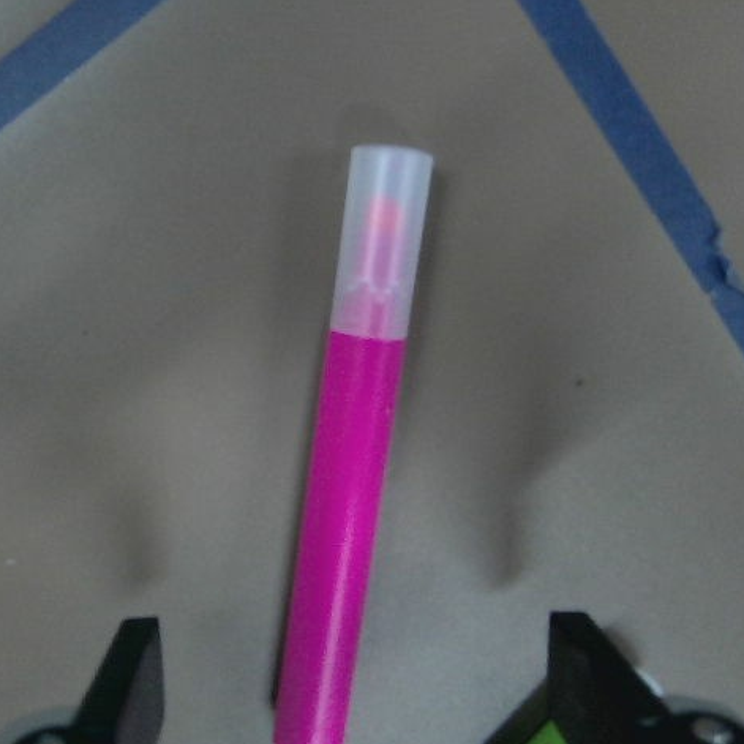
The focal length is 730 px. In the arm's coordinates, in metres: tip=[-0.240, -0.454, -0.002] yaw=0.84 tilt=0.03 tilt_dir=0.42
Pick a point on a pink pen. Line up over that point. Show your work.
Pink pen: at (390, 177)
Spot straight below the gripper: (351, 640)
Error right in the image ≈ 0.007 m
Error up in the image ≈ 0.097 m
Image right, in the arm's axes = (cos(yaw), sin(yaw)) = (cos(0.84), sin(0.84)) = (0.667, 0.745)
Image up, in the arm's axes = (-sin(yaw), cos(yaw)) = (-0.745, 0.667)
Move = error right × image right + error up × image up = 0.007 × (0.667, 0.745) + 0.097 × (-0.745, 0.667) = (-0.068, 0.070) m
Target = tip + move = (-0.240, -0.454) + (-0.068, 0.070) = (-0.308, -0.384) m
Distance to move = √((-0.068)² + 0.070²) = 0.098 m
Already lined up (within 0.02 m)? 0.098 ≥ 0.02, so no
